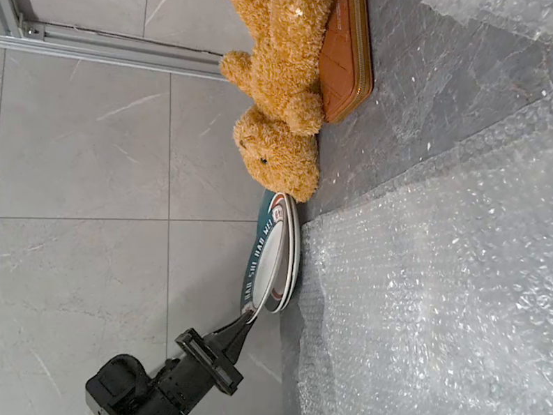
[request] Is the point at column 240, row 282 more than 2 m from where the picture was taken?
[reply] no
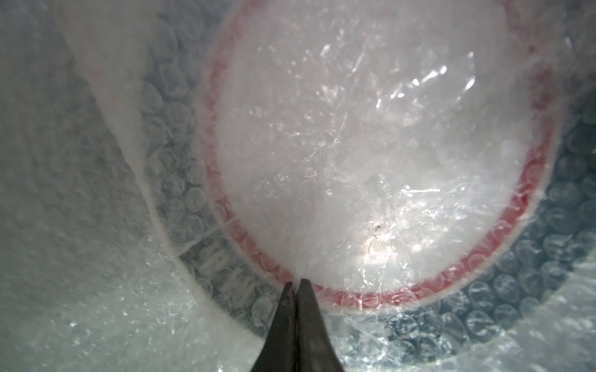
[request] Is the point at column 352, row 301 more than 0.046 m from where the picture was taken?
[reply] yes
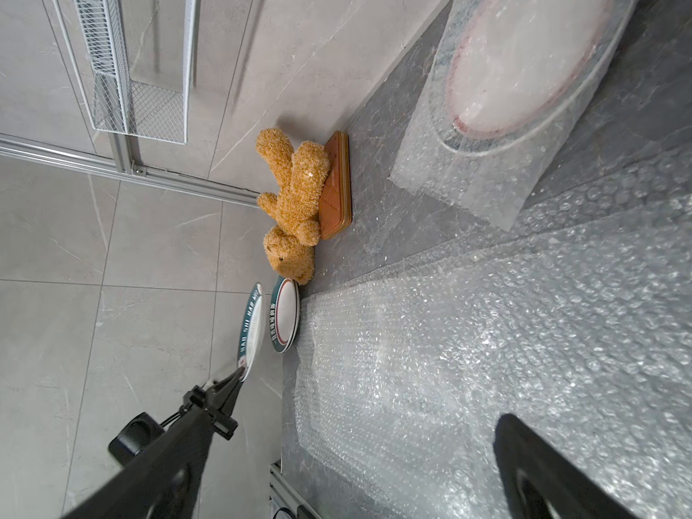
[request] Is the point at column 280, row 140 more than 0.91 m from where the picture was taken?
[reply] no
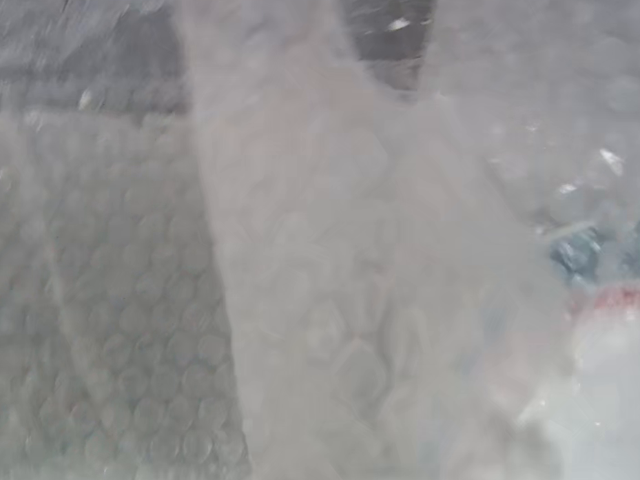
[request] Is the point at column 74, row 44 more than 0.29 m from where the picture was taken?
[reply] no
